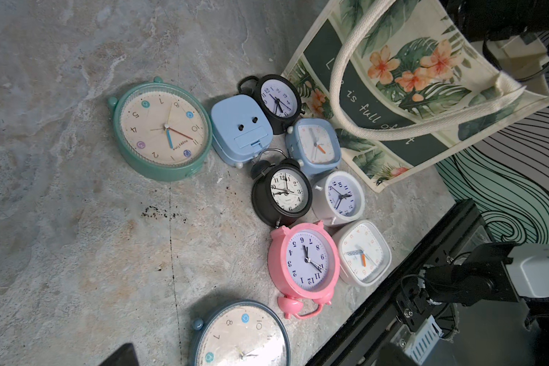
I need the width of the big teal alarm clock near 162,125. About 12.7 cm, judging by the image.
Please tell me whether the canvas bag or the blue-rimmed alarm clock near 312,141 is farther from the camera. Probably the blue-rimmed alarm clock.
